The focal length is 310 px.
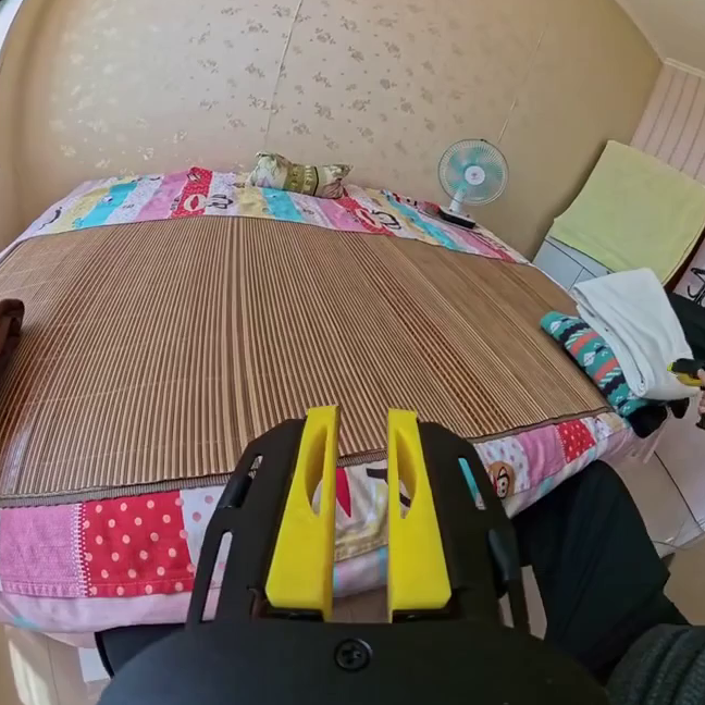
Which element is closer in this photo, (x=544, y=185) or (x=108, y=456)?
(x=108, y=456)

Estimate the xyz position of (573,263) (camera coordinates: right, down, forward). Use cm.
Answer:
(183.4, -83.9, 218.1)

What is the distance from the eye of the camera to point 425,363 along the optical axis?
64.6 cm

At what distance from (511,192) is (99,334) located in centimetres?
271.2

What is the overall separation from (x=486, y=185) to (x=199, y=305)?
72.22 inches

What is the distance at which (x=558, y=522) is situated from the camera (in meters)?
0.54

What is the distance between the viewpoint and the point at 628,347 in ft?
2.55

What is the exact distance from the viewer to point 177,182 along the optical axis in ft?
4.64

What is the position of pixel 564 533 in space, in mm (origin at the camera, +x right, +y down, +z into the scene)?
(487, 391, 513)

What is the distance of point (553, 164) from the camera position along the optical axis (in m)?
2.02

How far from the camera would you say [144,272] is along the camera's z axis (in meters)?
0.71

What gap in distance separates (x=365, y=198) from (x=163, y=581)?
190.4cm

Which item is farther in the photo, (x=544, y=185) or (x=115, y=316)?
(x=544, y=185)

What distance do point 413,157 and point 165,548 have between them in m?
2.31

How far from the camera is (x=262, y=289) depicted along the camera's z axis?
2.381 ft

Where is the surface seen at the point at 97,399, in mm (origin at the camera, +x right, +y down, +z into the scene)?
(-422, 55, 407)

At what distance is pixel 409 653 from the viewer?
0.120ft

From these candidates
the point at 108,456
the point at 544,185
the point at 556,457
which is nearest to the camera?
the point at 108,456

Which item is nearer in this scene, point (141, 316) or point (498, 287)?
point (141, 316)

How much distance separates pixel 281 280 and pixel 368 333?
0.915ft

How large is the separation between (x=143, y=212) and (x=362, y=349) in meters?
1.13

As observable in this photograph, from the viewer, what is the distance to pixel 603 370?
79.2 cm

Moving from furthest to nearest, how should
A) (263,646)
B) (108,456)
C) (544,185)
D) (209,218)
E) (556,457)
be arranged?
(544,185)
(209,218)
(556,457)
(108,456)
(263,646)
